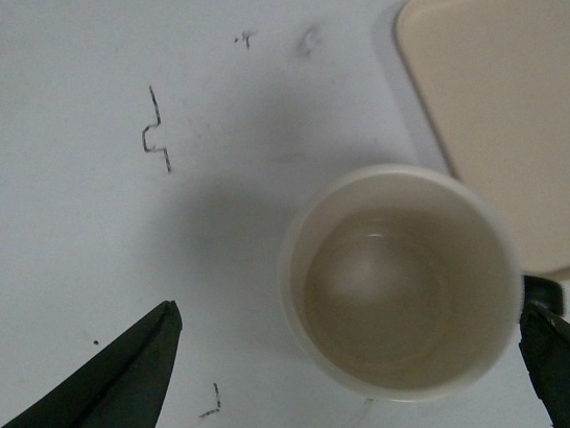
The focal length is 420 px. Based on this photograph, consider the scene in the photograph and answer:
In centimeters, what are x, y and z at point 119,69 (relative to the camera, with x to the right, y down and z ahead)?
(-12.1, -10.6, 31.0)

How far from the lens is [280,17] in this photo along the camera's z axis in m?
0.313

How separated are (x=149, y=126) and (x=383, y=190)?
0.587 ft

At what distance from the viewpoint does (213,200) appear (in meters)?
0.271

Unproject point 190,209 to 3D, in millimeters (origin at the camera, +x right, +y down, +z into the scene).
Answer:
(-60, -3, 270)

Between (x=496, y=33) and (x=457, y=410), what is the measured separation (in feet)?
0.829

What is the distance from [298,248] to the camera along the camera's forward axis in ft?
0.570

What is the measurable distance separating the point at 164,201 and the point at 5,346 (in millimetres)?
126

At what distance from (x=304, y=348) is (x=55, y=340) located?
17.0 centimetres

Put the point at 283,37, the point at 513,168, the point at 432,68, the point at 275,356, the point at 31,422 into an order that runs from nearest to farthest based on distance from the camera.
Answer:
the point at 31,422, the point at 275,356, the point at 513,168, the point at 432,68, the point at 283,37

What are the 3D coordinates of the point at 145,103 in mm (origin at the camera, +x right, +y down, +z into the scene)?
(-98, -78, 299)

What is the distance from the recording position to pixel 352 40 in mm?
300

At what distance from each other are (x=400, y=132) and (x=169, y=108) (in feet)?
0.525

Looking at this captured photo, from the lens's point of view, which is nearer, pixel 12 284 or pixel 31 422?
pixel 31 422

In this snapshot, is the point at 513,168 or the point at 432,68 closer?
the point at 513,168

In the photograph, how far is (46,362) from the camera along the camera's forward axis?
248mm

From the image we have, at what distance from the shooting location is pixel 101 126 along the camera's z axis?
296 mm

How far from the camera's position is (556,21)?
0.290 metres

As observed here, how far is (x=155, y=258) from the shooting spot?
262 millimetres

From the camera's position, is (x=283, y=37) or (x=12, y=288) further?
(x=283, y=37)

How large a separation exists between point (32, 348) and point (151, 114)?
16.6cm

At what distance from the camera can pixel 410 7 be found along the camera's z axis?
296 mm

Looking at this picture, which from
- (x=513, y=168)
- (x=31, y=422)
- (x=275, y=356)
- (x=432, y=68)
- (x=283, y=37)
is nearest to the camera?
(x=31, y=422)
